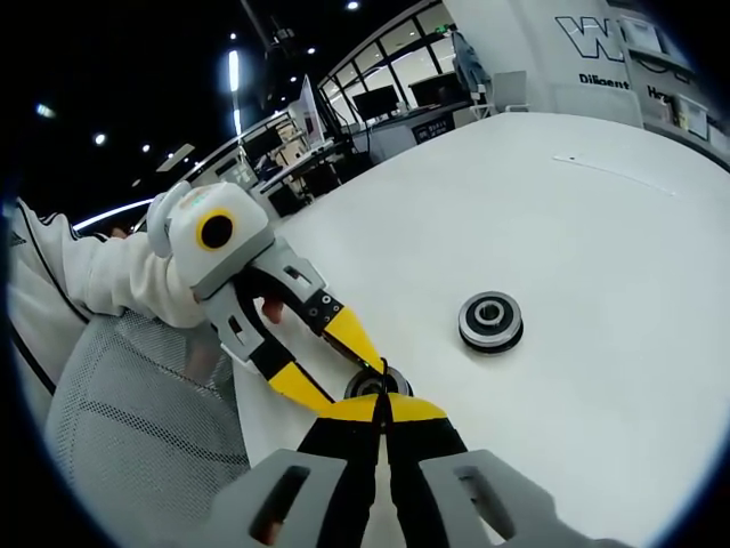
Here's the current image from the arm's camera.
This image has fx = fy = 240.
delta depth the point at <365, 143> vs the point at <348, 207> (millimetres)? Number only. 1847
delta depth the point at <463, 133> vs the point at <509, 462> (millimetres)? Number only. 533
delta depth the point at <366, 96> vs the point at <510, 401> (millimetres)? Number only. 1976
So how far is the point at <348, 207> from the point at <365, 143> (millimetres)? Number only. 2280
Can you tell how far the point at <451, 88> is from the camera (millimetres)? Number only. 1799
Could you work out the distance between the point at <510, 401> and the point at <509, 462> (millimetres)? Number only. 37
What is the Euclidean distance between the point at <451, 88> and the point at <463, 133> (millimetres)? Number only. 1976
